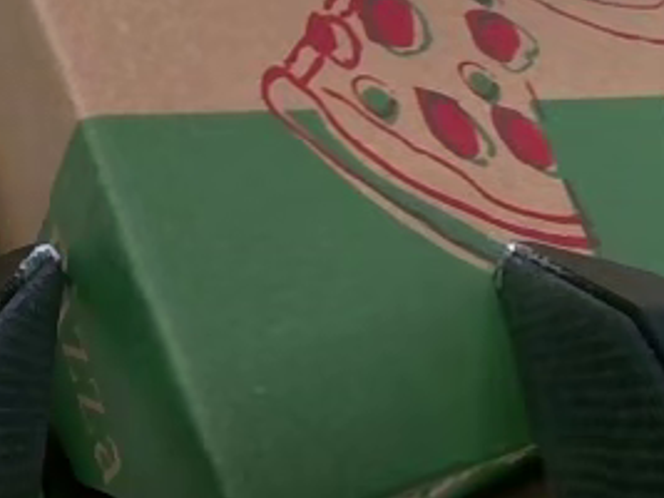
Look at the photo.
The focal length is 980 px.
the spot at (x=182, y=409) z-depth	8.5 cm
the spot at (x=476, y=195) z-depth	11.6 cm
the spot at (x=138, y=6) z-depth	10.4 cm
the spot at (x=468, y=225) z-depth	11.3 cm
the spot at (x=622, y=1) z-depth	16.6 cm
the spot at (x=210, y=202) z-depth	9.3 cm
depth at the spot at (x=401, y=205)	10.8 cm
